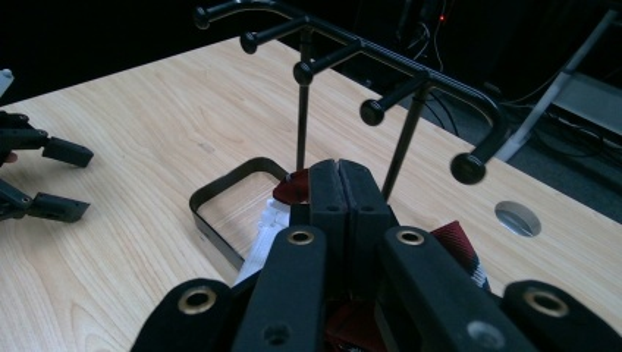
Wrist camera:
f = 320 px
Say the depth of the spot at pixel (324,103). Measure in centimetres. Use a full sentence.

The estimated depth of the spot at pixel (324,103) from the camera is 48 cm.

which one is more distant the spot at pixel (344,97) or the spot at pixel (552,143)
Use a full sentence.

Out of the spot at pixel (344,97) and the spot at pixel (552,143), the one further from the camera is the spot at pixel (552,143).

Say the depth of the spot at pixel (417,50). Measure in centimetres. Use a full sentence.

In camera coordinates, the spot at pixel (417,50) has a depth of 179 cm.

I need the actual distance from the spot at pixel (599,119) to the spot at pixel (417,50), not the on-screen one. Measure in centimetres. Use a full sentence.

Measured point to point, the spot at pixel (599,119) and the spot at pixel (417,50) are 90 cm apart.

